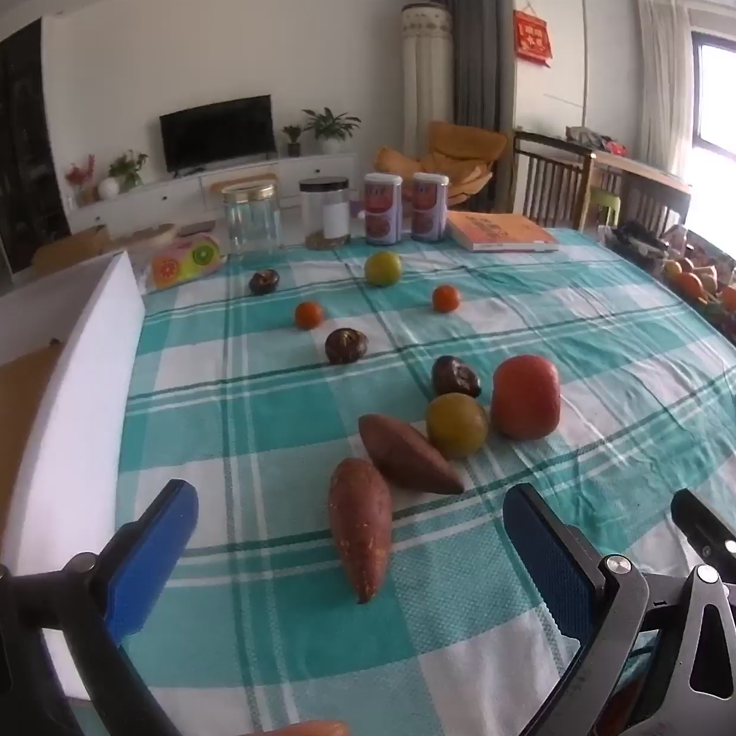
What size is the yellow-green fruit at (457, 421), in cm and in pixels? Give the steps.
Real size ≈ 4.8 cm
Edge pixels: (457, 392), (457, 458)
Apparent size = 458 - 392 = 66 px
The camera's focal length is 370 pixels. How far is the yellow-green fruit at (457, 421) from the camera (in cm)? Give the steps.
Depth = focal length × real size / apparent size = 370 × 4.8 / 66 = 26.9 cm
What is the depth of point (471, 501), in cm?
24.5
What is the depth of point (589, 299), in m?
0.468
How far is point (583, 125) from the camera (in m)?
1.949
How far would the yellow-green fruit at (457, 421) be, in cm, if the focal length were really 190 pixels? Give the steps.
Depth = focal length × real size / apparent size = 190 × 4.8 / 66 = 13.8 cm
